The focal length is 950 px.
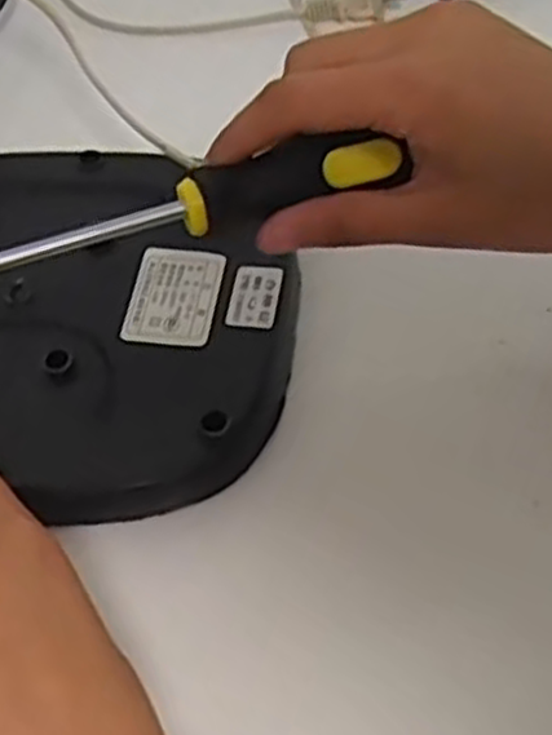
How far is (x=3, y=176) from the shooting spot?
1.447 ft

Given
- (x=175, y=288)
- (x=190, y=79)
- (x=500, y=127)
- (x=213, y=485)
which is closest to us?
(x=500, y=127)

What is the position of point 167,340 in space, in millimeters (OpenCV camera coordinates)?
(-43, -11, 371)

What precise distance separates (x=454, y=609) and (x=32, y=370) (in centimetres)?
20.4

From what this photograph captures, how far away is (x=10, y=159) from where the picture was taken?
0.445 meters

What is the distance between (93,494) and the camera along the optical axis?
13.35 inches

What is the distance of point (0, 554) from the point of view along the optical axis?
0.237 meters

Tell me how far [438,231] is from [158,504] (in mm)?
139

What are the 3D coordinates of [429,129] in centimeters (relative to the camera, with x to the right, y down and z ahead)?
(4.3, -6.7, 26.5)

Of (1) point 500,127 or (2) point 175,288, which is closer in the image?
(1) point 500,127

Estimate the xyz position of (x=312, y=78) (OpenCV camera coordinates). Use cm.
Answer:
(1.1, -8.5, 27.2)

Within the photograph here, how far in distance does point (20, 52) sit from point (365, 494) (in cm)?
32.3

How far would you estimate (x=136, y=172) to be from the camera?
0.434 metres

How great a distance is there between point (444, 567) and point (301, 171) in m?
0.202

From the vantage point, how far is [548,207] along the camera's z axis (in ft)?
0.916

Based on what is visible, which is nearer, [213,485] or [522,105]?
[522,105]

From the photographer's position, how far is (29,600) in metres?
0.232

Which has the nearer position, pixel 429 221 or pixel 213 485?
pixel 429 221

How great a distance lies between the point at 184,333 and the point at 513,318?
134mm

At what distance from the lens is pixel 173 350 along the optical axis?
0.367 meters

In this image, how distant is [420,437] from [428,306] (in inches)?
2.23

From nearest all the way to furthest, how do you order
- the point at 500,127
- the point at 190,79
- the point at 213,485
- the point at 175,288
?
the point at 500,127, the point at 213,485, the point at 175,288, the point at 190,79

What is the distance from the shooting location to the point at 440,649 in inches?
16.31
